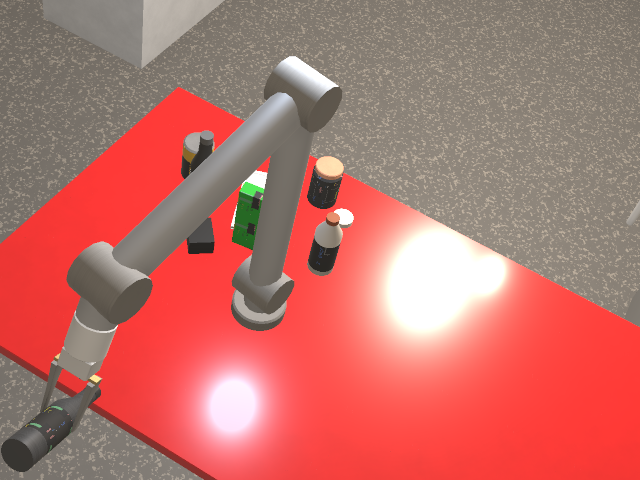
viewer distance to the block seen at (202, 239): 2.09 m.
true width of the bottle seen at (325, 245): 0.06 m.
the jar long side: 0.13 m.
